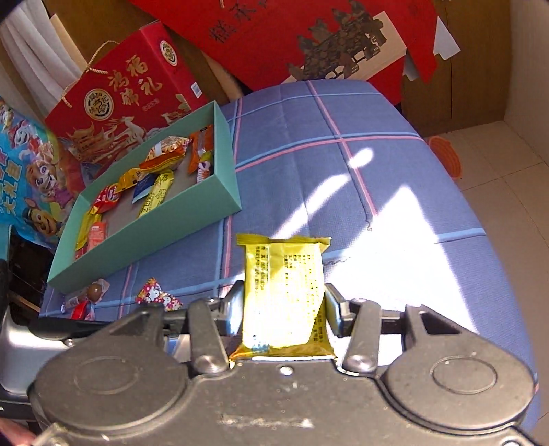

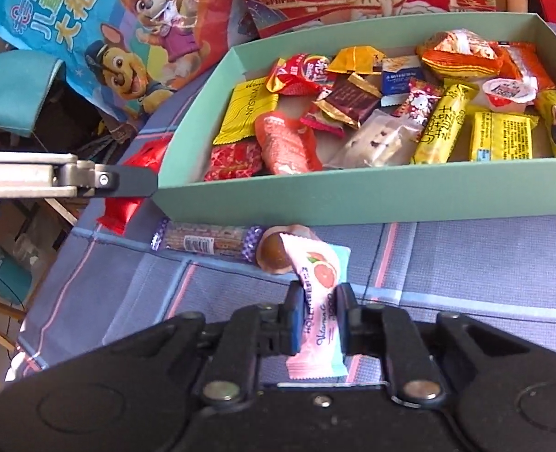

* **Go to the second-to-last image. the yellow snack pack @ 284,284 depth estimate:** 14 centimetres.
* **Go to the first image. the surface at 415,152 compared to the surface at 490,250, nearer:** The surface at 490,250.
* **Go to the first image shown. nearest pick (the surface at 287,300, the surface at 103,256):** The surface at 287,300.
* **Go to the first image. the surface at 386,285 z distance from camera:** 19 centimetres.
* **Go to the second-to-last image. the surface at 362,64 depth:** 48 centimetres.
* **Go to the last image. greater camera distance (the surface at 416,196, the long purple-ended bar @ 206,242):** The long purple-ended bar @ 206,242.
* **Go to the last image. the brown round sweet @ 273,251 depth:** 25 centimetres.
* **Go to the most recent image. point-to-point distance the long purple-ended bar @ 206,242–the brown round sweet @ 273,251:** 6 centimetres.
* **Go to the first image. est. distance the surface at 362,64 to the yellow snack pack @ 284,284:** 55 centimetres.
